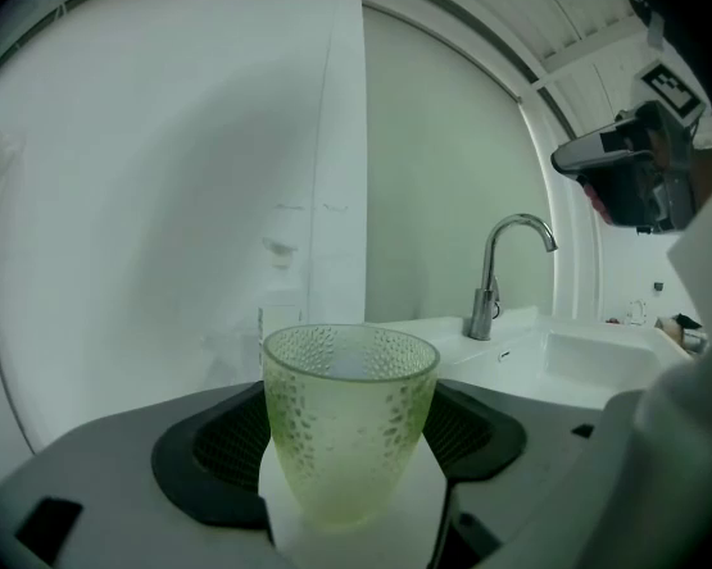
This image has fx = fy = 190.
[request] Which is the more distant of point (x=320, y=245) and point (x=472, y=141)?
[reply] point (x=472, y=141)
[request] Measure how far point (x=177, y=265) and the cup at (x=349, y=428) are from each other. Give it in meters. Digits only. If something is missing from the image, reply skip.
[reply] 0.310
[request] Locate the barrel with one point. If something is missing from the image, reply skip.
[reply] skip
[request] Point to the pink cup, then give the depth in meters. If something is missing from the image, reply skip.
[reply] skip
